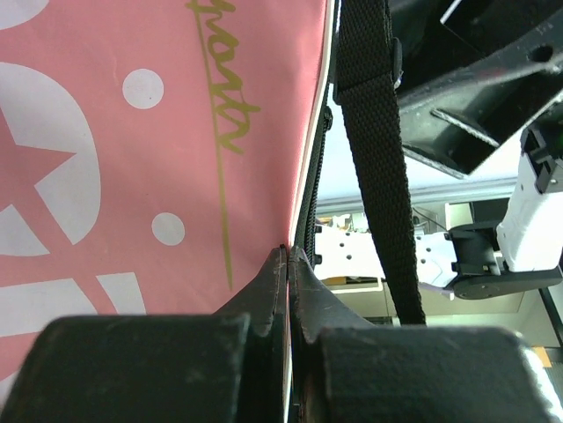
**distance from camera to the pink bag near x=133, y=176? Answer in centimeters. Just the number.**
16.7

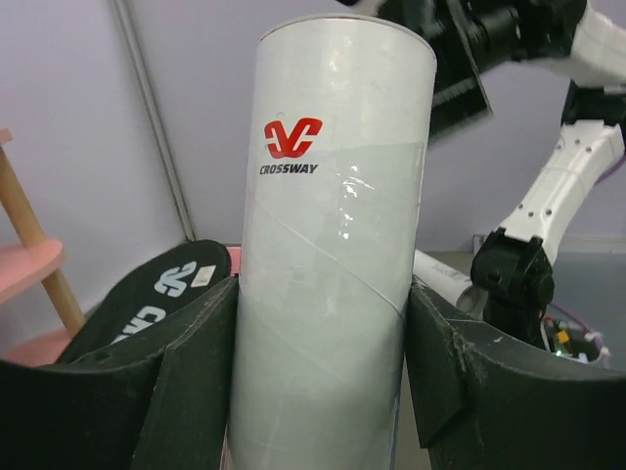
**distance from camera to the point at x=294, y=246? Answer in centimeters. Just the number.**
11.1

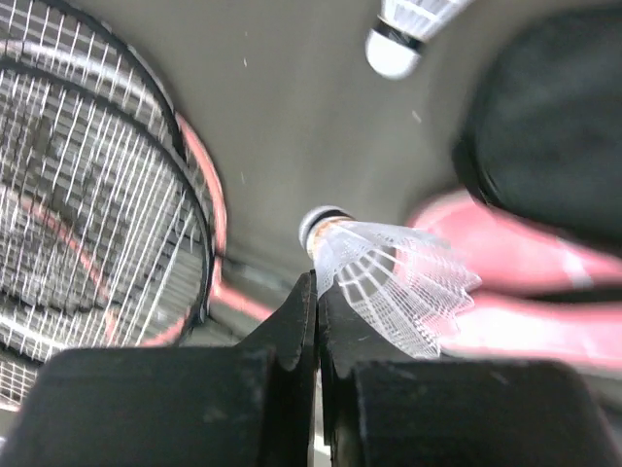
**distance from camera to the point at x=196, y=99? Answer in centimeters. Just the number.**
23.4

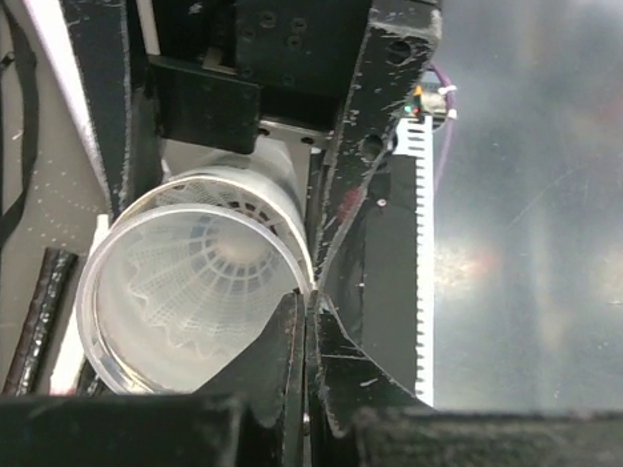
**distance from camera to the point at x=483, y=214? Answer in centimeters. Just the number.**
53.6

